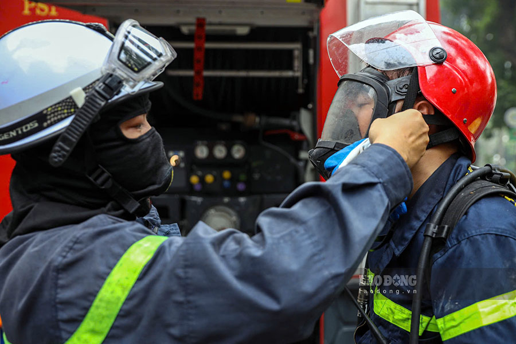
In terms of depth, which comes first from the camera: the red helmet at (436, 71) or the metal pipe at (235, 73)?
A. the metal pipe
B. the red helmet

B.

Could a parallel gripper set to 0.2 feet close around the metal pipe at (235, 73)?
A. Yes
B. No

A.

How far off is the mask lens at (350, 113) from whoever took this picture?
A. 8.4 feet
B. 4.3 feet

B.

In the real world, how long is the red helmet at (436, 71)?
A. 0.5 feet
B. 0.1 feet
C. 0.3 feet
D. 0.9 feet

D.

